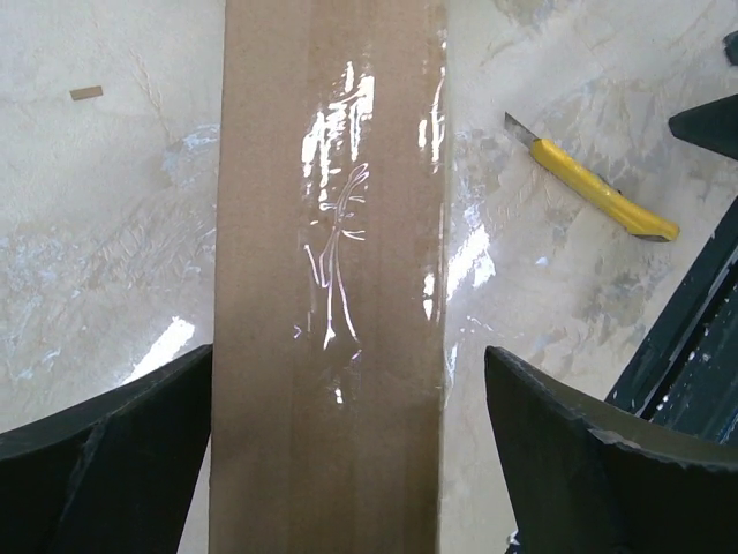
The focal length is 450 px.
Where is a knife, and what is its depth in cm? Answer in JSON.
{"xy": [594, 191], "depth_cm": 33.4}
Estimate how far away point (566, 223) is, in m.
0.342
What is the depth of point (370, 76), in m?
0.120
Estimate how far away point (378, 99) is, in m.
0.120
